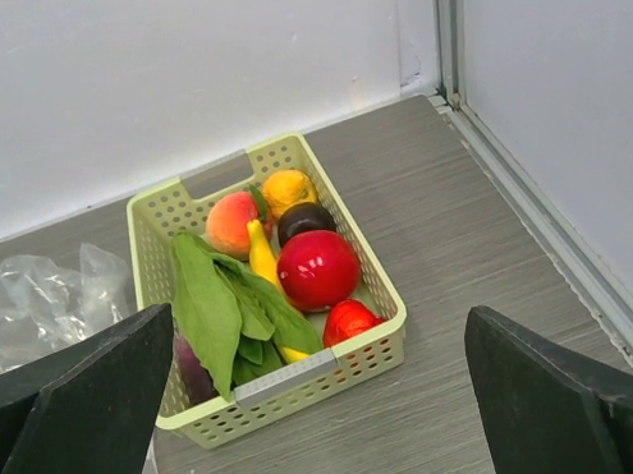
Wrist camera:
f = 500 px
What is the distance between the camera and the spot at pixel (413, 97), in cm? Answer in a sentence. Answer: The z-distance from the camera to the spot at pixel (413, 97) is 71.3 cm.
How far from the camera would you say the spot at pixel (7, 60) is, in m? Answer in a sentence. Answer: The spot at pixel (7, 60) is at a depth of 0.592 m.
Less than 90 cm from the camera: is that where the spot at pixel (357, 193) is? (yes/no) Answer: Yes.
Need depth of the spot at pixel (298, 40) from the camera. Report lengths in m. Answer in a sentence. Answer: The spot at pixel (298, 40) sits 0.661 m from the camera.
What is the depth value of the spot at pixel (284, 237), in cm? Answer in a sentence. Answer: Along the camera's viewing axis, the spot at pixel (284, 237) is 51.3 cm out.
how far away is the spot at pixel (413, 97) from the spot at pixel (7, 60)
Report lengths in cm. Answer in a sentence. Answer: Taking depth into account, the spot at pixel (7, 60) and the spot at pixel (413, 97) are 51.2 cm apart.
